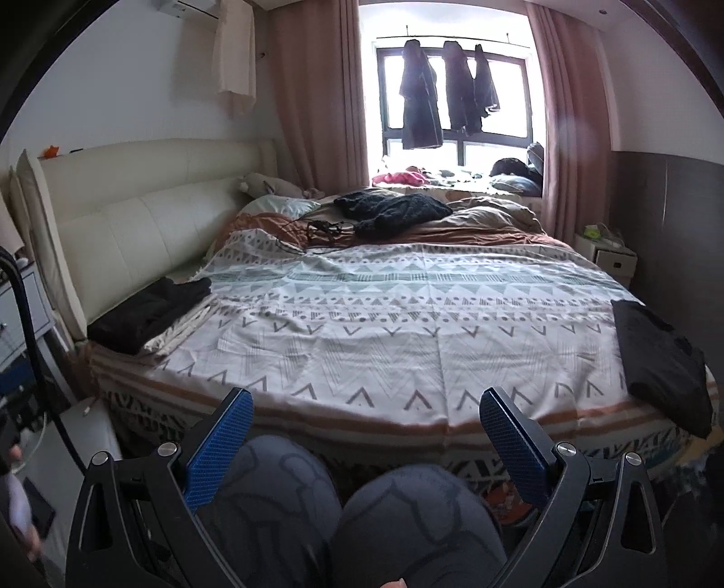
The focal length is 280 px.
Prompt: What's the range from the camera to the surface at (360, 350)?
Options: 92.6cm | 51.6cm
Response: 51.6cm

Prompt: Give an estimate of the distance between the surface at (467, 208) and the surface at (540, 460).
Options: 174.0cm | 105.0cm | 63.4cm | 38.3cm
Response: 174.0cm

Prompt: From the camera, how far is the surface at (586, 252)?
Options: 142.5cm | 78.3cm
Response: 142.5cm

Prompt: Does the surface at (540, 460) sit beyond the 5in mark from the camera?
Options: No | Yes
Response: No

